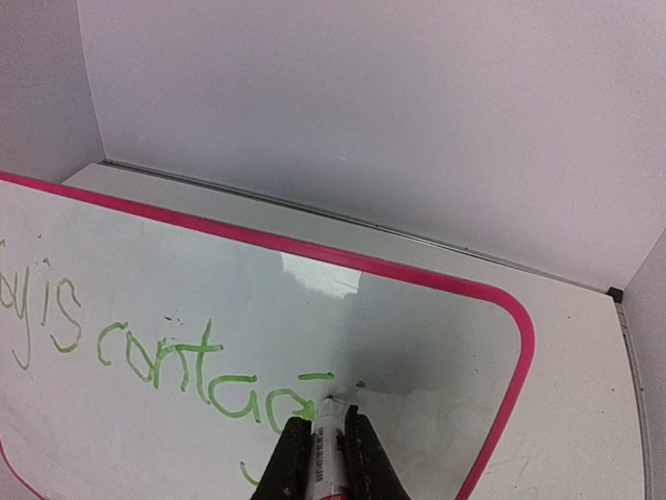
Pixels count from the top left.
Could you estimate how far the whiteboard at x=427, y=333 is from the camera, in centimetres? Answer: 13.1 cm
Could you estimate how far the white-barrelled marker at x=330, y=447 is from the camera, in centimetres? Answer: 7.8 cm
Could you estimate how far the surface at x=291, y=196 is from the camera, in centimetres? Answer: 64.0 cm
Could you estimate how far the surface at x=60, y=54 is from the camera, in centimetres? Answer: 55.2 cm
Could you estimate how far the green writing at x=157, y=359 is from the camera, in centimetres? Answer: 15.2 cm
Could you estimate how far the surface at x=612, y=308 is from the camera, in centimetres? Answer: 44.7 cm
